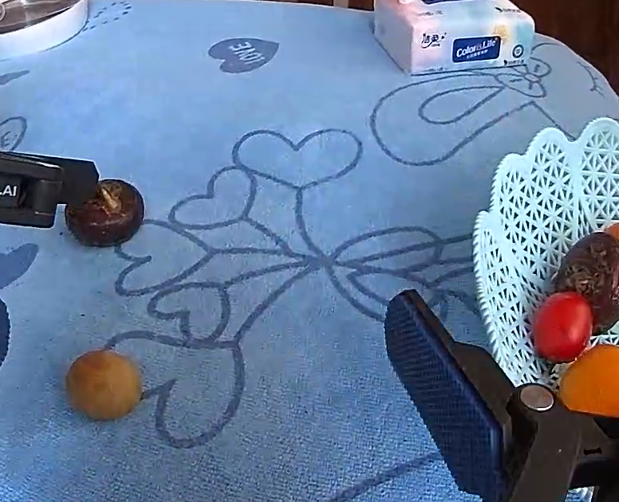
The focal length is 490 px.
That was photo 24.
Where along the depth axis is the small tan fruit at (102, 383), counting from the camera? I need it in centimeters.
15.8 centimeters

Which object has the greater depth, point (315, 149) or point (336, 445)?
point (315, 149)

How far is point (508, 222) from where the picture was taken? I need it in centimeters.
20.2 centimeters

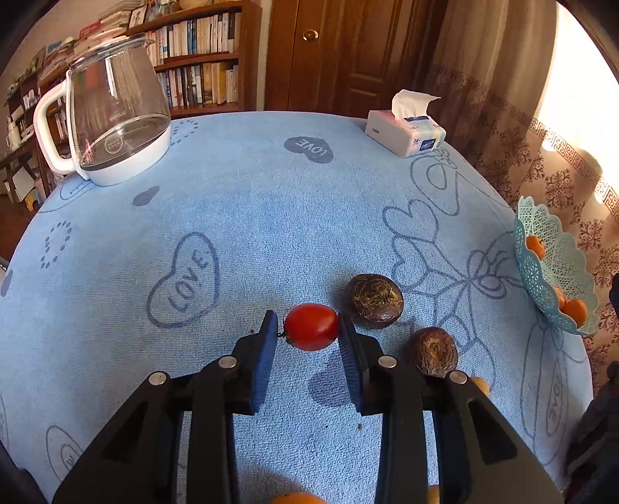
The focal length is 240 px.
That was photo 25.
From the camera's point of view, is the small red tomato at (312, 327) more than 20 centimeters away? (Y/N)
N

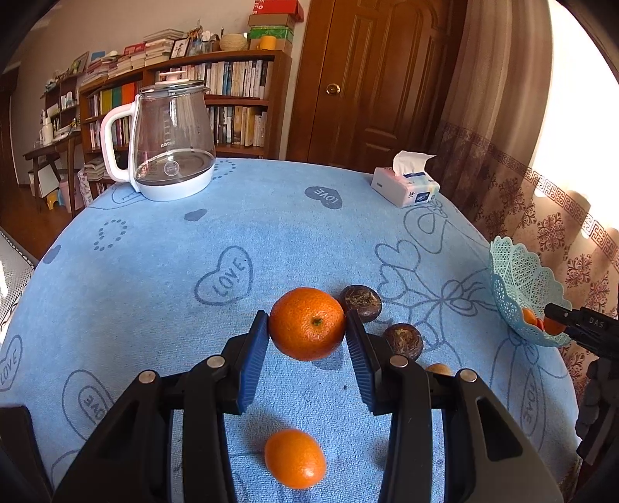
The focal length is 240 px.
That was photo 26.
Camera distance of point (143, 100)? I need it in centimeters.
23.3 centimeters

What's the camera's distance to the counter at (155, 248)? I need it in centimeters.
24.5 centimeters

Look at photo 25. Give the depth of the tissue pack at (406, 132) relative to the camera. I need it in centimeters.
29.8 centimeters

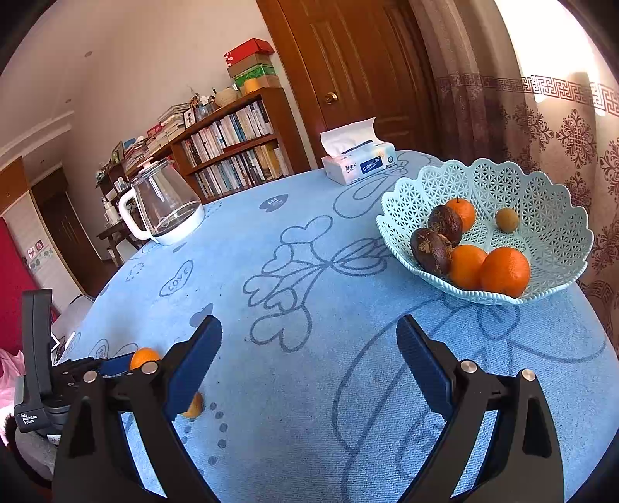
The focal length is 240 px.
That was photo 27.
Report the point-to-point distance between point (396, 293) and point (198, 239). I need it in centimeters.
39.3 centimeters

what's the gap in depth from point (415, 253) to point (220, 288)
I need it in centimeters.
12.2 centimeters

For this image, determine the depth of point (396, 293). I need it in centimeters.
19.5 centimeters

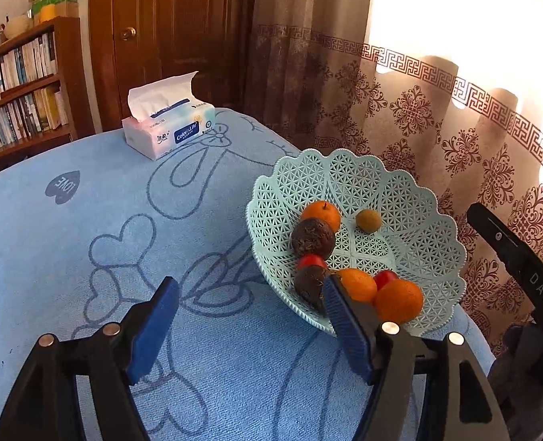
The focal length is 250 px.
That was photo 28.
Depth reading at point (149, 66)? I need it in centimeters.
91.6 centimeters

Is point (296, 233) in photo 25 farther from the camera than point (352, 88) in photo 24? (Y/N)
N

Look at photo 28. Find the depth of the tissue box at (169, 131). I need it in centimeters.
31.0 centimeters

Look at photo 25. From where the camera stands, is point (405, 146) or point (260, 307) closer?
point (260, 307)

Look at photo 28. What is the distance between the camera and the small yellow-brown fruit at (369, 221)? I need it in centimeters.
25.0 centimeters

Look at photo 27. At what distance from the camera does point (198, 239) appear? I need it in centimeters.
44.5 centimeters

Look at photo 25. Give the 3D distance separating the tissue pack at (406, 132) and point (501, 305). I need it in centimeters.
26.7 centimeters

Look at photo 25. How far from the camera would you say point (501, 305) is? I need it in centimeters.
18.0 centimeters

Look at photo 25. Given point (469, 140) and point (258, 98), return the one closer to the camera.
point (469, 140)

